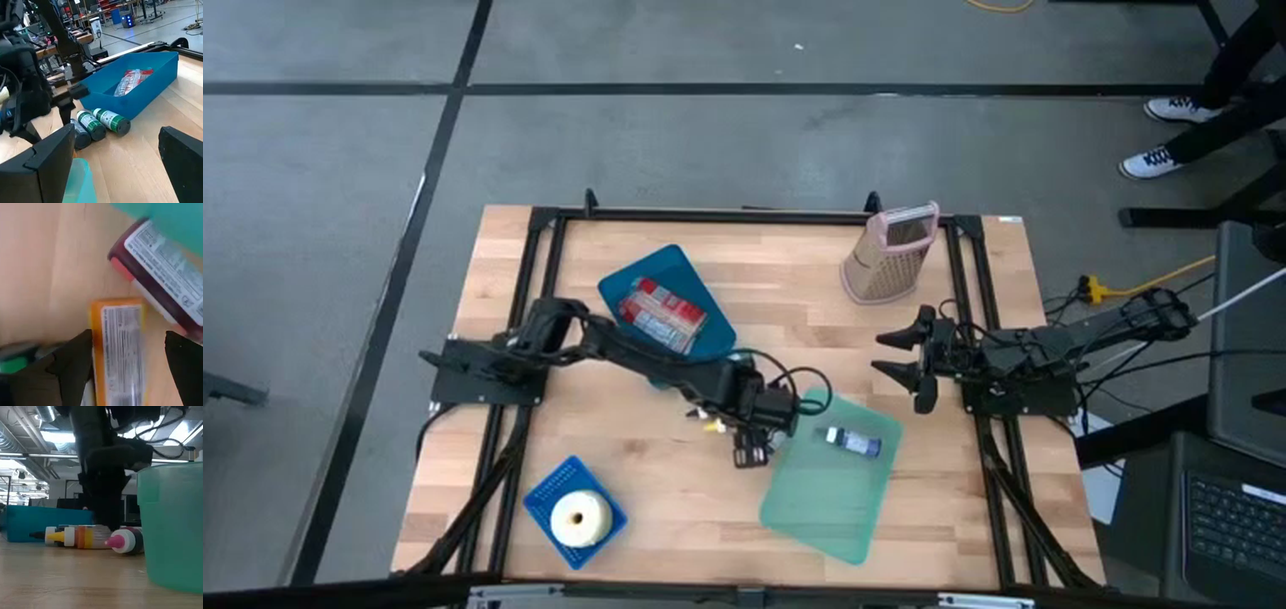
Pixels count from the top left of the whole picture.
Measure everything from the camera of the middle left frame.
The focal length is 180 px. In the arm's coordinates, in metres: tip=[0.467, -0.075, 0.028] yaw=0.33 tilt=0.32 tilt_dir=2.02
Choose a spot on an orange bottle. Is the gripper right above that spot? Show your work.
Orange bottle: at (117, 350)
Going straight down, the gripper lands at: (128, 338)
Offset right in the picture ≈ -0.006 m
Offset up in the picture ≈ -0.006 m
Picture right, in the arm's axes = (cos(yaw), sin(yaw)) = (cos(0.33), sin(0.33)) = (0.946, 0.324)
Picture up, in the arm's axes = (-sin(yaw), cos(yaw)) = (-0.324, 0.946)
Move = offset right · picture right + offset up · picture up = -0.006 · (0.946, 0.324) + (-0.006) · (-0.324, 0.946) = (-0.004, -0.008) m
Goal = tip + move = (0.467, -0.075) + (-0.004, -0.008) = (0.463, -0.083) m
Distance to move = √((-0.004)² + (-0.008)²) = 0.009 m
Lined up (within 0.02 m)? 0.009 < 0.02, so yes
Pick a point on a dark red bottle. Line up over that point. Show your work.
Dark red bottle: at (170, 282)
Going straight down, the gripper lands at: (128, 338)
Offset right in the picture ≈ 0.024 m
Offset up in the picture ≈ 0.032 m
Picture right, in the arm's axes = (cos(yaw), sin(yaw)) = (cos(0.33), sin(0.33)) = (0.946, 0.324)
Picture up, in the arm's axes = (-sin(yaw), cos(yaw)) = (-0.324, 0.946)
Move = offset right · picture right + offset up · picture up = 0.024 · (0.946, 0.324) + 0.032 · (-0.324, 0.946) = (0.012, 0.038) m
Goal = tip + move = (0.467, -0.075) + (0.012, 0.038) = (0.479, -0.037) m
Distance to move = √(0.012² + 0.038²) = 0.040 m
Lined up to begin with (within 0.02 m)? 0.040 ≥ 0.02, so no
